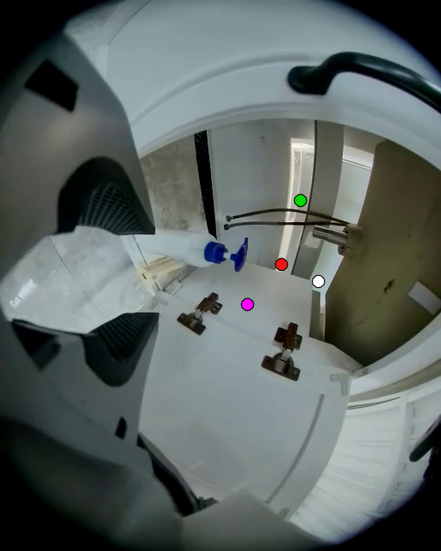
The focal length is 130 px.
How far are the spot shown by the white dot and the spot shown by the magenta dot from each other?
410 millimeters.
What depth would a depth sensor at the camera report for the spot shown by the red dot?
568 millimeters.
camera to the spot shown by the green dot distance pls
366 millimeters.
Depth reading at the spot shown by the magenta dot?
284 millimeters.
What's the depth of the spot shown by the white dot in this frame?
475 millimeters.
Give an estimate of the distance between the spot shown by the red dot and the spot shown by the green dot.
287 millimeters.
